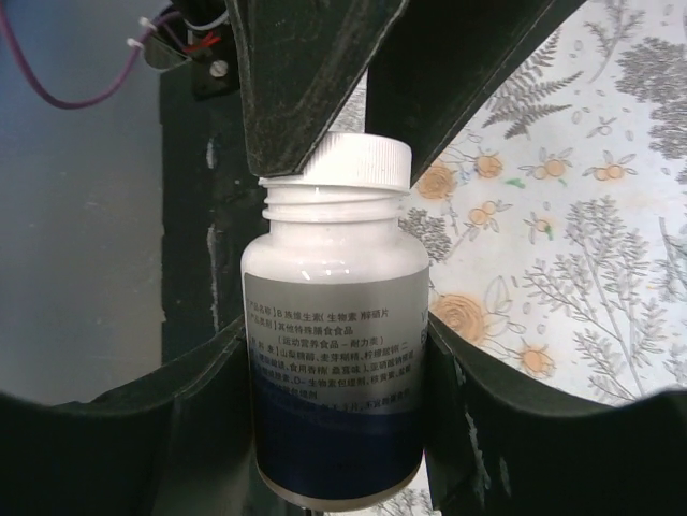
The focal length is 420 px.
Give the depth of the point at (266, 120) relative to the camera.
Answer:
The point at (266, 120) sits about 3.5 inches away.
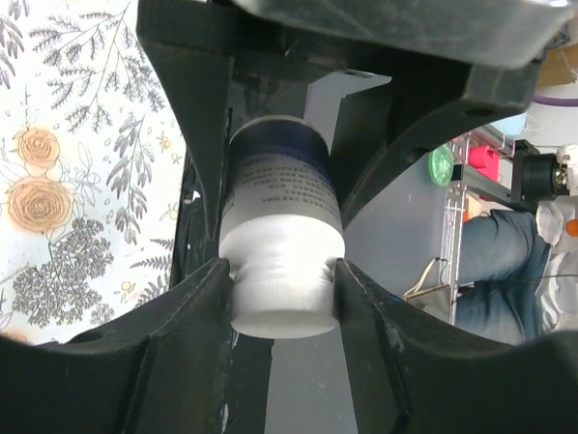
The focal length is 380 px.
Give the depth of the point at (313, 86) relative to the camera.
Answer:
The point at (313, 86) sits about 18.0 inches away.
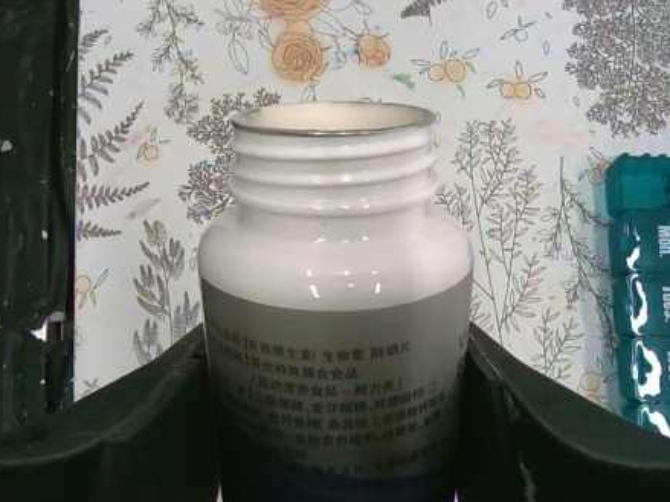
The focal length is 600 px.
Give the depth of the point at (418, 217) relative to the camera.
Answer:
The point at (418, 217) sits about 3.8 inches away.
